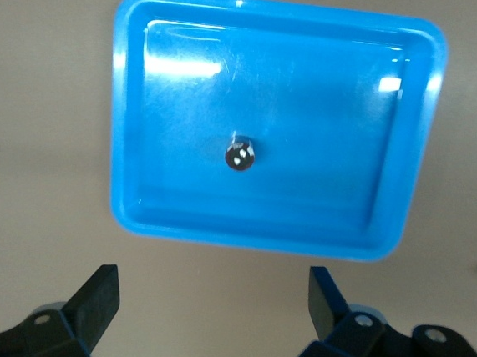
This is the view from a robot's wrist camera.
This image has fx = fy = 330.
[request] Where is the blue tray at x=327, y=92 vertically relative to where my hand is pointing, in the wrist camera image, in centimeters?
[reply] 12.3 centimetres up
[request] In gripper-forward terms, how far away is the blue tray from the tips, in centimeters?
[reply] Approximately 20.7 centimetres
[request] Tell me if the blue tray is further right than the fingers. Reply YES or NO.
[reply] YES
